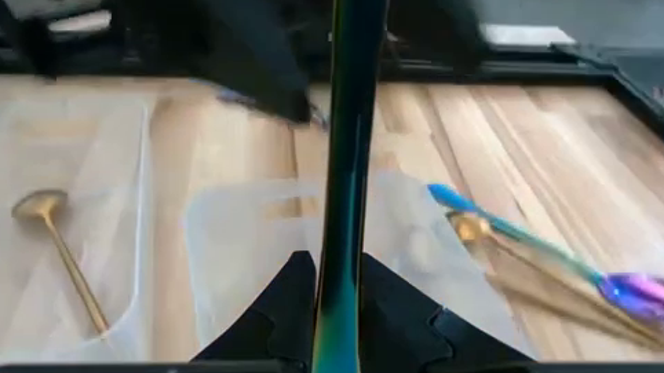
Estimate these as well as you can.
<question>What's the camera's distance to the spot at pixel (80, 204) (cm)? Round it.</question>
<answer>Looks like 34 centimeters.</answer>
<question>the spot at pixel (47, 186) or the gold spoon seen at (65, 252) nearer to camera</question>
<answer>Pretty sure it's the gold spoon seen at (65, 252).</answer>
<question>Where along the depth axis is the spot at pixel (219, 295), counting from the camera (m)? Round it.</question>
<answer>I'd estimate 0.30 meters.</answer>
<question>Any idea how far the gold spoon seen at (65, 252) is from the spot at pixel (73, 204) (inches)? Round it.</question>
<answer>2 inches or so.</answer>
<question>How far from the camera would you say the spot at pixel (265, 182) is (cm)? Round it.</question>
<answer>It's roughly 39 centimeters from the lens.</answer>
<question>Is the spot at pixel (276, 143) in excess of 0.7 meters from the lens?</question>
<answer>No.</answer>
